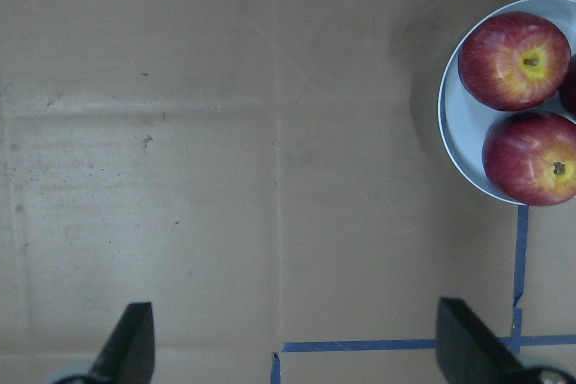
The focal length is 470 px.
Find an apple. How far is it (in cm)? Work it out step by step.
Pixel: (514, 56)
Edge pixels: (474, 31), (555, 91)
Apparent span = √((555 - 474)² + (91 - 31)²) = 101 px
Real span ≈ 7.6 cm
Depth = focal length × real span / apparent span = 470 × 7.6 / 101 = 35.4 cm
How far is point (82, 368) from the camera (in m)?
0.454
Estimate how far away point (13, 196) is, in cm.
43.4
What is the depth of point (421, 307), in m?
0.445
